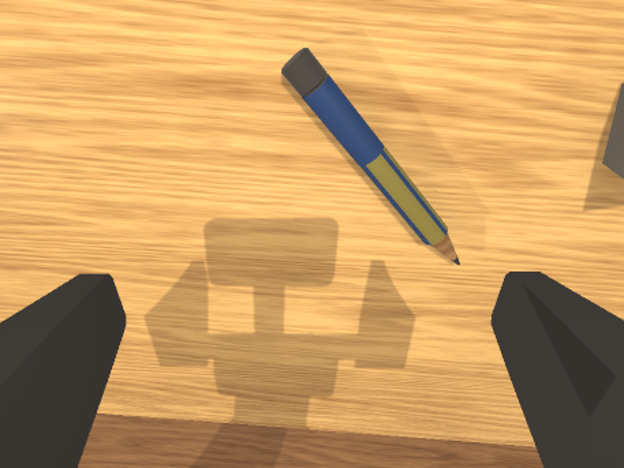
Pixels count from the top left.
Q: How far from the camera would you say the marker @ (366, 149) is?
A: 6.7 in
Q: What's the depth of point (119, 377) in this frame?
A: 11.3 in
Q: Say how far the marker @ (366, 149) is from point (494, 134).
A: 2.3 in
Q: Between point (219, 269) and point (531, 139), which is further from where the shot was taken?
A: point (219, 269)
Q: Tell me how far into the scene point (428, 29) sits, measured from the camera.
A: 6.2 in
Q: How far does point (494, 134) lie from the point of view of this shot?
A: 7.1 in
Q: depth from camera for point (146, 214)
A: 8.1 in
Q: How far off is point (63, 14) from point (119, 377)?
A: 9.3 in
